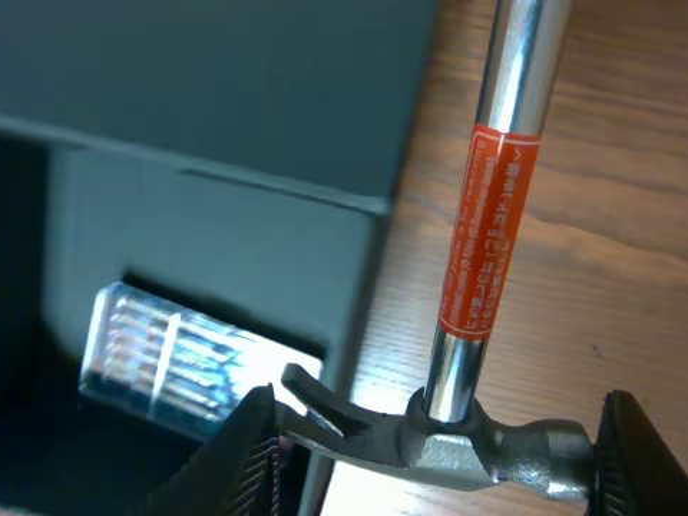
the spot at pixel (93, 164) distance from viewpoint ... 266 millimetres
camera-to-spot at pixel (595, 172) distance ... 224 millimetres
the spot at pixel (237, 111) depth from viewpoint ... 173 millimetres
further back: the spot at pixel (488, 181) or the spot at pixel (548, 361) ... The spot at pixel (548, 361)
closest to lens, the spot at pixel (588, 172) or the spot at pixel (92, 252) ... The spot at pixel (588, 172)
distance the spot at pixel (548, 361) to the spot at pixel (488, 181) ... 205 millimetres
